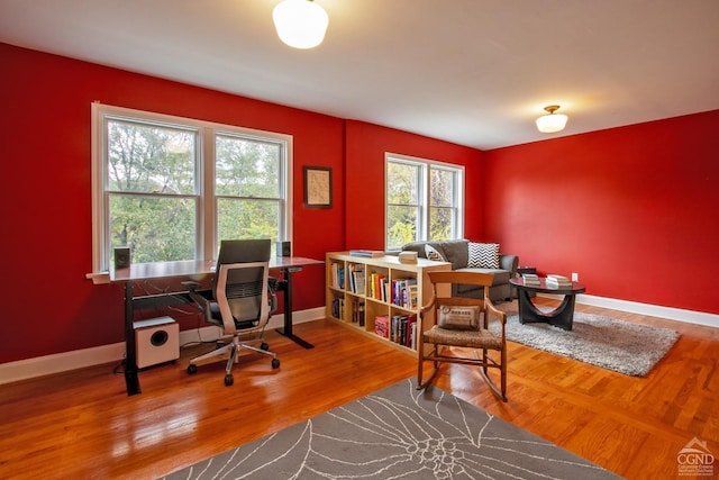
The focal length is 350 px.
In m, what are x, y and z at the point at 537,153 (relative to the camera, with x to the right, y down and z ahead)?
(2.82, -1.37, 5.50)

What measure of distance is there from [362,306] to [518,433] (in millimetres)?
2053

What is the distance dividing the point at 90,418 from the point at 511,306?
456 cm

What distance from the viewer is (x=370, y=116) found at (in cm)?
427

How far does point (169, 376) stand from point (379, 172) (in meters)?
3.31

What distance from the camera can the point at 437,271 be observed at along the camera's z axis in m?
2.96

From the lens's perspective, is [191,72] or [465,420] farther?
[191,72]

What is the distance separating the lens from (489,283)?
254cm

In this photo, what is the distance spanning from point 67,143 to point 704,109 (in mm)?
6365

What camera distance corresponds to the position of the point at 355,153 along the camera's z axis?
14.6ft

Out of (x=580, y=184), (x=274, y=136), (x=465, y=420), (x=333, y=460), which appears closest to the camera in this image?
(x=333, y=460)

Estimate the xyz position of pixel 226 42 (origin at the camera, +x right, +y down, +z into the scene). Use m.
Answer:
(-0.96, -1.42, 2.49)

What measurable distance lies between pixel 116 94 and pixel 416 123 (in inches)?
129

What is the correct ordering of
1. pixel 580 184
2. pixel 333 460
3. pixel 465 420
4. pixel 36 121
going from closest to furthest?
pixel 333 460, pixel 465 420, pixel 36 121, pixel 580 184

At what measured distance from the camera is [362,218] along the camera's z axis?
14.9ft

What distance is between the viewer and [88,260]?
285 cm

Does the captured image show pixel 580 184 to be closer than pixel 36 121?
No

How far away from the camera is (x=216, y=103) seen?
135 inches

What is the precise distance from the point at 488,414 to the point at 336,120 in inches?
138

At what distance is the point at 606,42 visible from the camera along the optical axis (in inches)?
95.9

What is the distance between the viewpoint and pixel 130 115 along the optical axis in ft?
9.79

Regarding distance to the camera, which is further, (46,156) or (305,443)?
(46,156)

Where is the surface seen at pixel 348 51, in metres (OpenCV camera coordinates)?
(-0.08, -1.42, 2.62)
